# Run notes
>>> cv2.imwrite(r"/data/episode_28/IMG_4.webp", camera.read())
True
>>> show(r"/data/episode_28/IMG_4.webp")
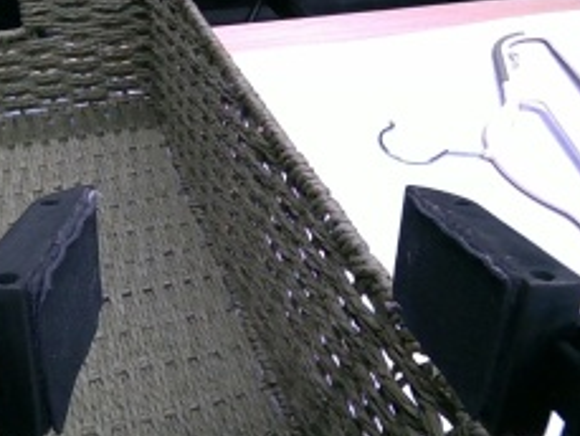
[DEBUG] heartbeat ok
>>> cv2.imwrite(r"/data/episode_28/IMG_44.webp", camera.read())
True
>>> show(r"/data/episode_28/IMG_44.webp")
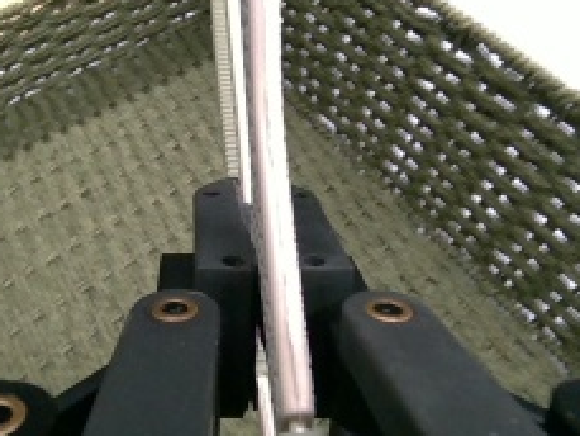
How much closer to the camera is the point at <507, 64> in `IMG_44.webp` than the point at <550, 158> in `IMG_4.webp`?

23.5 cm

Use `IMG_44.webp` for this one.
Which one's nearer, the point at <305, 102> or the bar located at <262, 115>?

the bar located at <262, 115>

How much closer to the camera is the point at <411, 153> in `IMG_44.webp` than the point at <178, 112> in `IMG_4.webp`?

5.6 cm

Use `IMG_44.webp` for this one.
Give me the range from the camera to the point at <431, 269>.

roughly 29.5 cm

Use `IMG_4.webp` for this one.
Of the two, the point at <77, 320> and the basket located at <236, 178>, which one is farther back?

the basket located at <236, 178>

